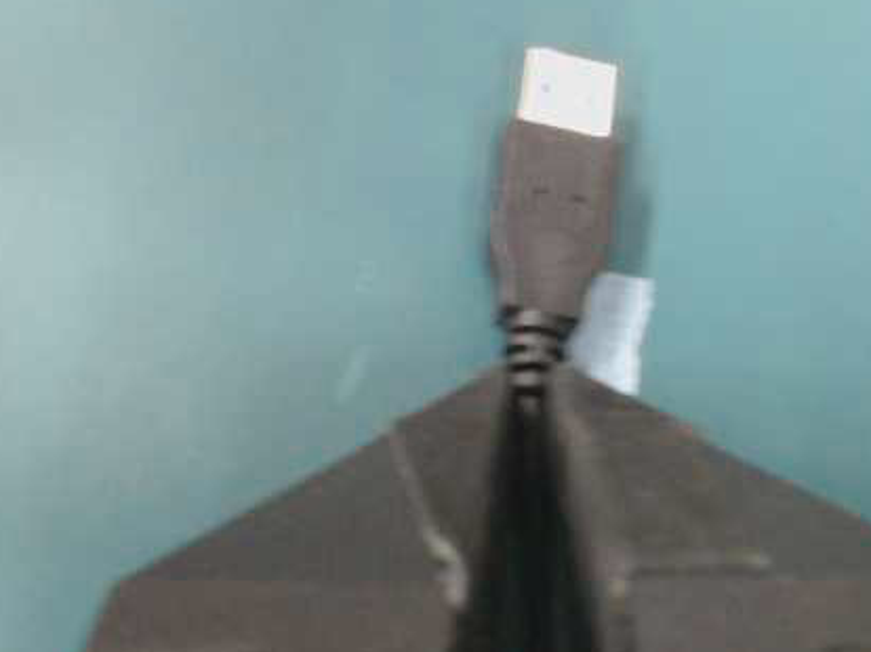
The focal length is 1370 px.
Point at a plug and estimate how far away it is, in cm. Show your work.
Position in the image: (556, 188)
Opposite edges: (494, 212), (610, 230)
Span in the image = sqrt((610 - 494)^2 + (230 - 212)^2) = 117 px
Real span: about 1.4 cm
Depth = focal length * real span / span in the image = 1370 * 1.4 / 117 = 16.4 cm
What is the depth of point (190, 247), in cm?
15.2
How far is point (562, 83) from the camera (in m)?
0.172
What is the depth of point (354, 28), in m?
0.166
